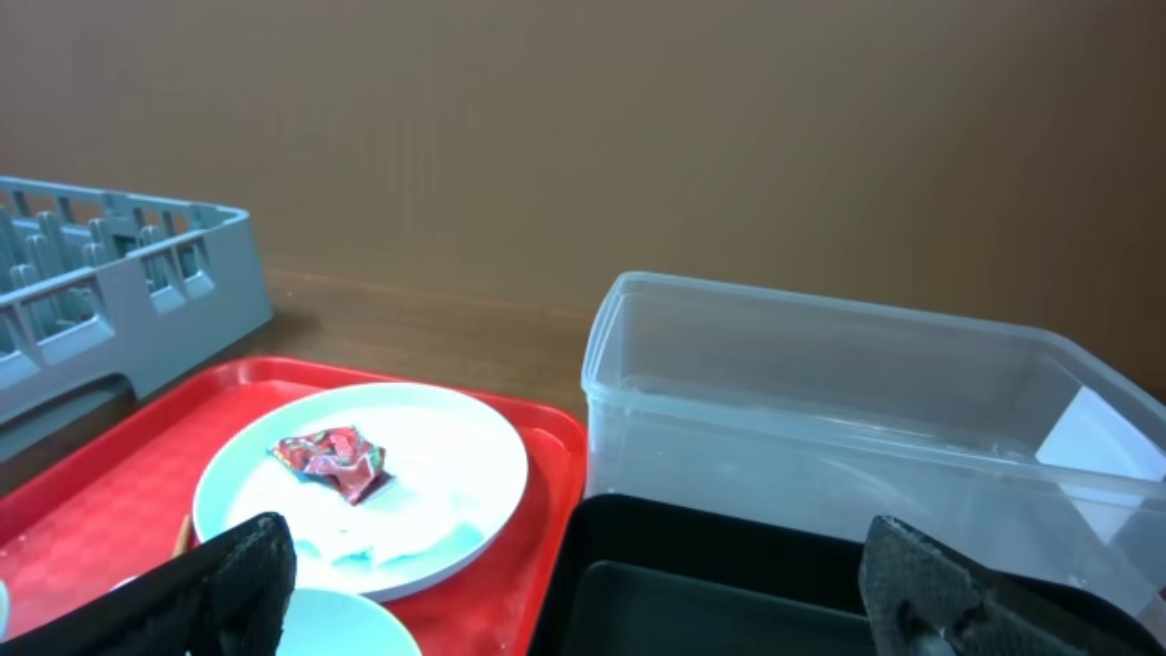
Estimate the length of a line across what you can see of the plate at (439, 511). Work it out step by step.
Real size ~ 18.1 cm
Edges: (214, 458), (512, 513)
Size in pixels = sqrt((512 - 214)**2 + (513 - 458)**2) = 303 px
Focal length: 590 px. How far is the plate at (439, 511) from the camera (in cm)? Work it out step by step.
Distance = focal length * real size / size in pixels = 590 * 18.1 / 303 = 35.2 cm
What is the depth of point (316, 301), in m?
0.603
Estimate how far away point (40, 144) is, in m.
0.676
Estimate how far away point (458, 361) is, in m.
0.519
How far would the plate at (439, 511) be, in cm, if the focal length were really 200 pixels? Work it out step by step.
Distance = focal length * real size / size in pixels = 200 * 18.1 / 303 = 11.9 cm
